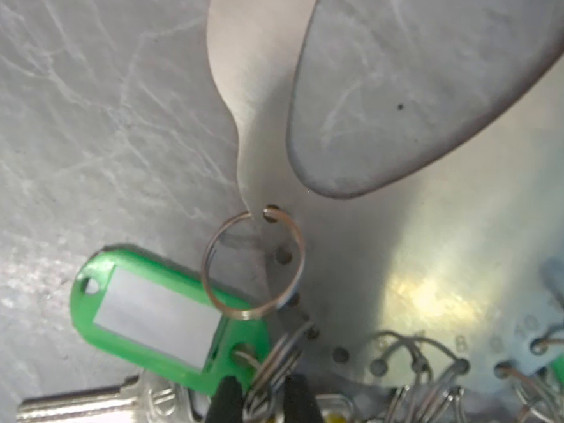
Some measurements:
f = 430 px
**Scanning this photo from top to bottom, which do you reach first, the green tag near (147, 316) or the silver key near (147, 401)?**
the green tag

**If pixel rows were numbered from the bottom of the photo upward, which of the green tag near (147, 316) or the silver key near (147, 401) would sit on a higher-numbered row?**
the green tag

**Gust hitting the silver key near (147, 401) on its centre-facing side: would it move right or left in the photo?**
left

